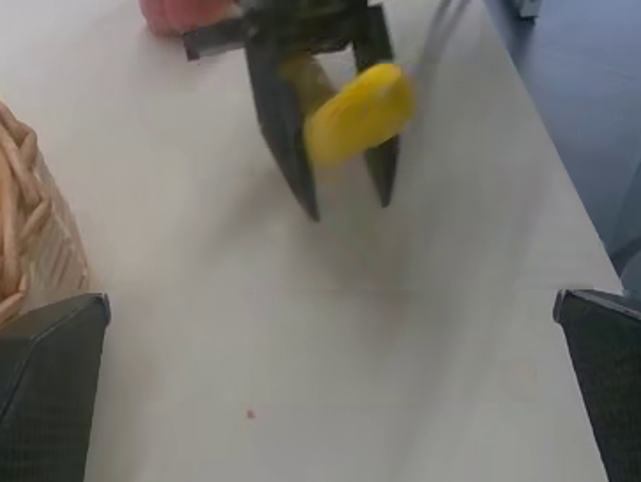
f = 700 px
- direct distance pixel 486,214–pixel 437,336 (centimeters): 6.8
- pixel 64,447/pixel 327,466 farther from lens: pixel 327,466
- camera range gap pixel 440,48 over pixel 246,256 (centimeters): 8.9
- 3D dist pixel 437,269 to pixel 440,48 (centimeters): 15.1
- pixel 437,269 depth value (centimeters): 29.8
